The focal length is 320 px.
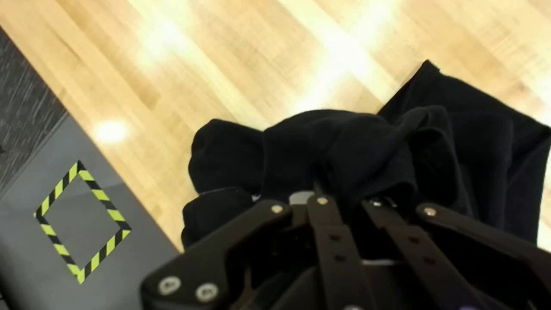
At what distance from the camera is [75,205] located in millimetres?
1600

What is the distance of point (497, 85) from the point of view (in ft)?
1.034

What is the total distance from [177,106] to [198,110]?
0.030 metres

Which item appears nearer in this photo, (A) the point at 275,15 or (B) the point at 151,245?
(A) the point at 275,15

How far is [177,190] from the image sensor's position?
410 mm

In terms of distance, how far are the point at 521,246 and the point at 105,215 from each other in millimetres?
1742

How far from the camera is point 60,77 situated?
1.466 ft

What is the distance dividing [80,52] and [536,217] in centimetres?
56.9

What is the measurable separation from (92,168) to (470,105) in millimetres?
1676

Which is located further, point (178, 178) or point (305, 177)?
point (178, 178)

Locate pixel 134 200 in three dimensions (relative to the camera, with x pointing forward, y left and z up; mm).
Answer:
(1511, 673, -217)

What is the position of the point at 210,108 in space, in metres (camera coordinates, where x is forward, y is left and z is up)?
(0.393, 0.081, 0.058)

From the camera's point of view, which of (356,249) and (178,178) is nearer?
(356,249)

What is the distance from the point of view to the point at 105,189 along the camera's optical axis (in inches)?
61.07

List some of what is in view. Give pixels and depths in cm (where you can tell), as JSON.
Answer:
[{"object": "black garment", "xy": [353, 151]}, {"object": "table", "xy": [232, 56], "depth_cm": 38.2}]

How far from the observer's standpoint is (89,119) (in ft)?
1.433

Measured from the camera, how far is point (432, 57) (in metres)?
0.328

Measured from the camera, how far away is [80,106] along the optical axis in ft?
1.444
